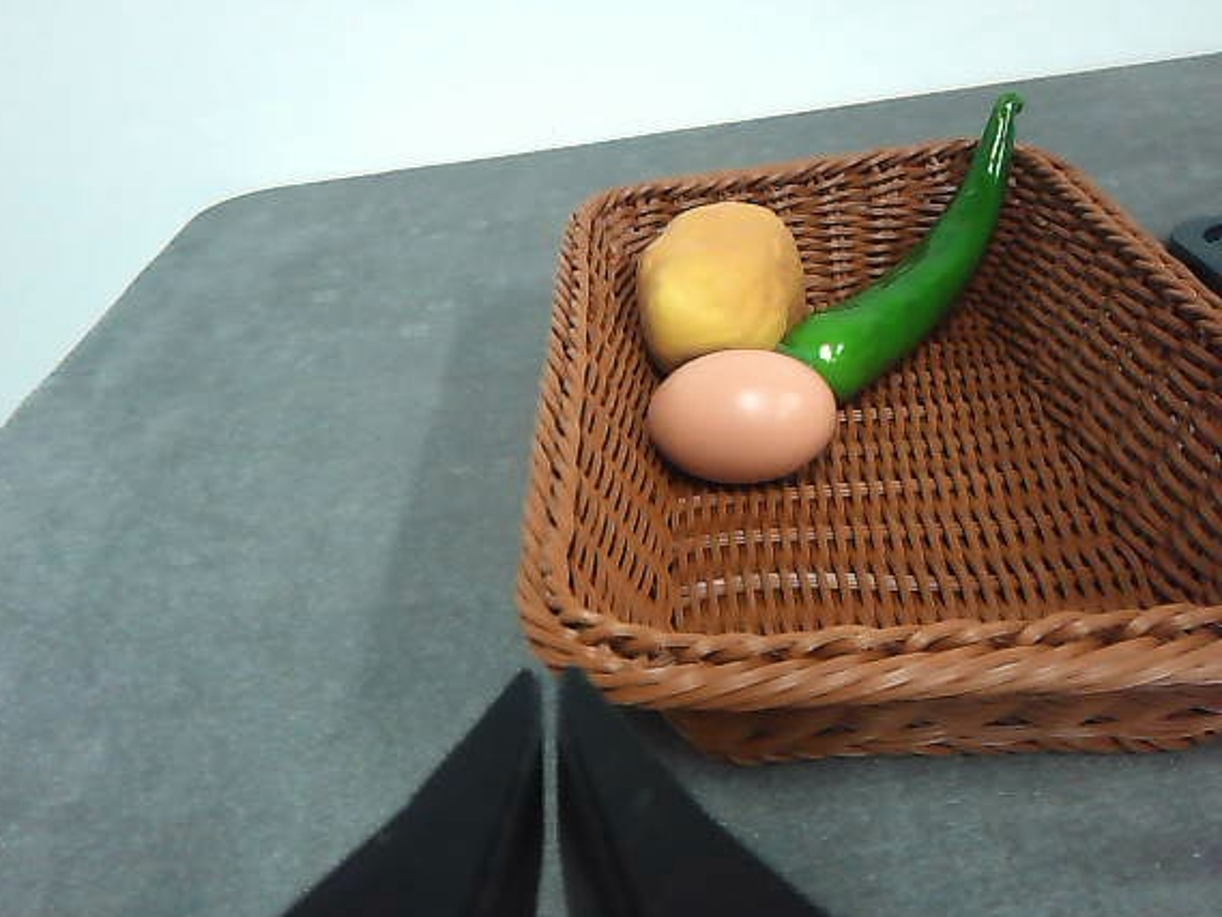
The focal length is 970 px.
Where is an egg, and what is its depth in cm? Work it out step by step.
Location: (737, 417)
Edge pixels: (647, 416), (836, 416)
Size in pixels = 836 - 647 = 189 px
Physical size ≈ 5.9 cm
Depth = focal length * physical size / size in pixels = 970 * 5.9 / 189 = 30.3 cm
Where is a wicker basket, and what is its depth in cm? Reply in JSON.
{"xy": [991, 574], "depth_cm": 27.8}
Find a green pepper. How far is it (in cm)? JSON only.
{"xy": [851, 342], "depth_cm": 34.1}
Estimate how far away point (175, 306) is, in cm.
56.7
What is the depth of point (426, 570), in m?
0.332
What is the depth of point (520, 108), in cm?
69.0
